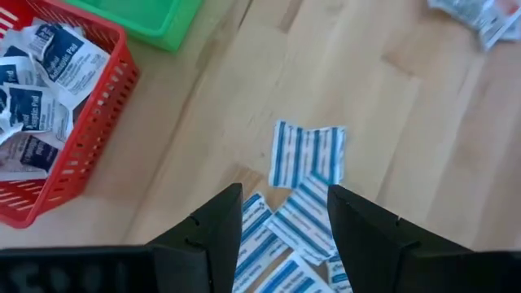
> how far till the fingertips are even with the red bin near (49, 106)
around 8.8 cm
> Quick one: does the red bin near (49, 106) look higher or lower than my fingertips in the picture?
higher
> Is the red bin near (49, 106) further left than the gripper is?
yes
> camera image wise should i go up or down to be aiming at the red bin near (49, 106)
up
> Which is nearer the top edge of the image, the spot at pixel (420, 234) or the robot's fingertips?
the robot's fingertips
